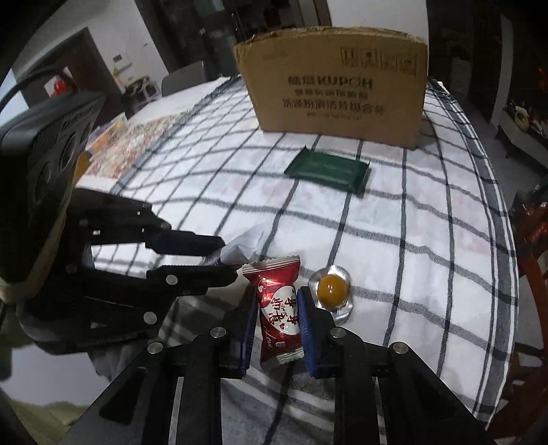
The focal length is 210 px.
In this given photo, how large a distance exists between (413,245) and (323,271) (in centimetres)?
8.7

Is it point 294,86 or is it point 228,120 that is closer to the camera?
point 294,86

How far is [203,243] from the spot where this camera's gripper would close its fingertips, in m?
0.064

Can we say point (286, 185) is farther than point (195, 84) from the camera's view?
No

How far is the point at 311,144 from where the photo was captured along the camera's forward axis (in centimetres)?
26.7

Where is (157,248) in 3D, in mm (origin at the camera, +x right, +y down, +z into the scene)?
(-83, 8, 129)

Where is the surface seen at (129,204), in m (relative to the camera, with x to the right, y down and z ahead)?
(-0.111, -0.023, 0.130)

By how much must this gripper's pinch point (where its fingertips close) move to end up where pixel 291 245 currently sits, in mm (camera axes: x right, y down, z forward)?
(12, -28, 63)

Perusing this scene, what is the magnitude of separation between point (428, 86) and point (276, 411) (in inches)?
27.19

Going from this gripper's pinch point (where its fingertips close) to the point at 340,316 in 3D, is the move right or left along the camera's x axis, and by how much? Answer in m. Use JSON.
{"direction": "right", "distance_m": 0.047}

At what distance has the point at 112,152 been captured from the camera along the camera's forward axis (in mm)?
575

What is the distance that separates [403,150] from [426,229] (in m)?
0.123

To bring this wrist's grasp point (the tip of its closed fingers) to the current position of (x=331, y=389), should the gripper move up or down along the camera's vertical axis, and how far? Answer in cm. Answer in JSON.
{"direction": "down", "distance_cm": 7.5}

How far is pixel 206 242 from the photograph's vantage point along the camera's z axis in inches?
5.76

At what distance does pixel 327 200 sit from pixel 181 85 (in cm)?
104.0

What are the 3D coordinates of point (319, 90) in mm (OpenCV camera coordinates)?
(51, -176, 209)

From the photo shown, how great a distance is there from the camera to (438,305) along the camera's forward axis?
12.9 cm

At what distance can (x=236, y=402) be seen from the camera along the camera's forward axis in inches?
5.03

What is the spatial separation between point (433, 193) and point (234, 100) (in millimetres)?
484

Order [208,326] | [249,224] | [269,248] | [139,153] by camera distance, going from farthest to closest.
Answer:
[139,153]
[249,224]
[269,248]
[208,326]

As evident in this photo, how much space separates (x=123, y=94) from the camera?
4.612ft

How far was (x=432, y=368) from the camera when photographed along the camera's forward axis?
105 millimetres

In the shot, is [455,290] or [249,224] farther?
[249,224]

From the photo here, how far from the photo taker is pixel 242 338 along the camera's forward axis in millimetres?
76

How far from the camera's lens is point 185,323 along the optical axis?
0.569ft

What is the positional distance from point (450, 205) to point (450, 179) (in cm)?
4.4

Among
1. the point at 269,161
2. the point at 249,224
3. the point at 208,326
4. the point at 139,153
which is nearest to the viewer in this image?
the point at 208,326
